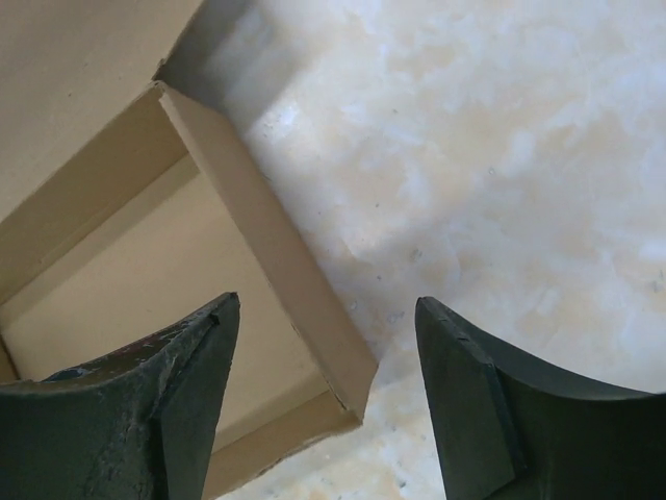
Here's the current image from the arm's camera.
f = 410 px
### How much do the fingers need to go left or right to get in line with the box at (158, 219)? Use millimeters. No need to be exact.
left 114 mm

### Ignoring left-right and up-down, how far ahead of the fingers along the tool axis is the box? Use millimeters. No need to be exact.
114 mm

